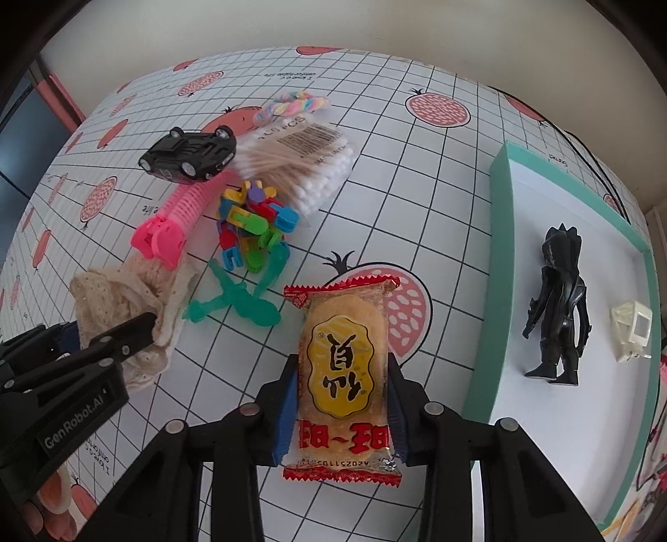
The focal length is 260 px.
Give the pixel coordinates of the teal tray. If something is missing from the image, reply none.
(500,234)
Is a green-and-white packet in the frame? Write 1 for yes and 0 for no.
0
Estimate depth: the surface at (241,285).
The estimated depth of the surface at (241,285) from the camera is 0.159m.
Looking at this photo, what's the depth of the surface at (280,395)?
Looking through the camera, the surface at (280,395) is about 0.083m away.
